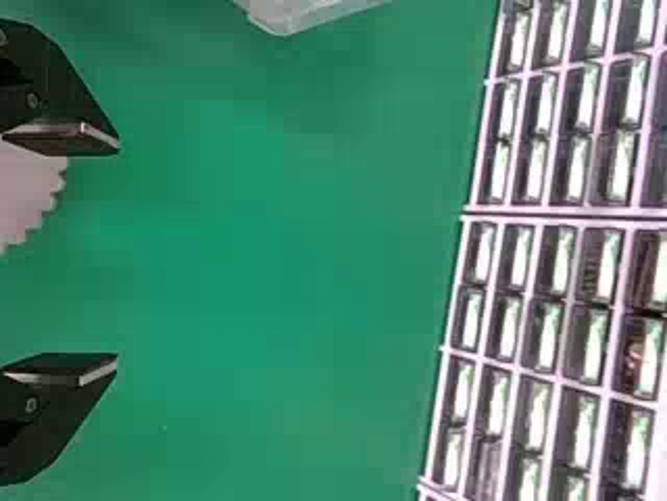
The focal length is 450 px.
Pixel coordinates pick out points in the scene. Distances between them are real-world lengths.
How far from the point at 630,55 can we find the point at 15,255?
55.9cm

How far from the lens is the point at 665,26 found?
17.57 inches

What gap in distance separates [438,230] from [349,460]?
26.7cm

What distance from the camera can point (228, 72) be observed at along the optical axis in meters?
0.31

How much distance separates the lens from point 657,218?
0.43m

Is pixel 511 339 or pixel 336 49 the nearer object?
pixel 336 49

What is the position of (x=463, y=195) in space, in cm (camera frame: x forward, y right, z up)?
(55.8, 15.8, 6.7)

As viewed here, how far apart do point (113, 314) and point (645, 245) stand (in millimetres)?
451

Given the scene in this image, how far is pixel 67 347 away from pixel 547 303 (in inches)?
17.12

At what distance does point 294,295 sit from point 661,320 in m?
0.32

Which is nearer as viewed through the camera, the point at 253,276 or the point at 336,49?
the point at 253,276

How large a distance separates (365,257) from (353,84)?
159 mm

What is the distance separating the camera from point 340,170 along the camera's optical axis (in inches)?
15.78

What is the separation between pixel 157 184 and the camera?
28.1cm

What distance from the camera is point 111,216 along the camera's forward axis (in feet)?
0.86

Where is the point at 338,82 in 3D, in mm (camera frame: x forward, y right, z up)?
(390, 4, 145)

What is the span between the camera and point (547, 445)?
0.46 metres

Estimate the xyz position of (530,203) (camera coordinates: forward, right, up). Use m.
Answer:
(0.507, 0.217, 0.052)

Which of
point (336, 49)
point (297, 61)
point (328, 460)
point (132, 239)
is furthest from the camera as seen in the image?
point (328, 460)

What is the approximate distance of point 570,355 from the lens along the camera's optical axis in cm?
45.2

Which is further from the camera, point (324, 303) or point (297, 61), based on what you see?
point (324, 303)

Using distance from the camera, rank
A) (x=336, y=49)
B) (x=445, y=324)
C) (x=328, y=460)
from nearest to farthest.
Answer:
(x=336, y=49) → (x=328, y=460) → (x=445, y=324)

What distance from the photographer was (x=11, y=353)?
22.9cm
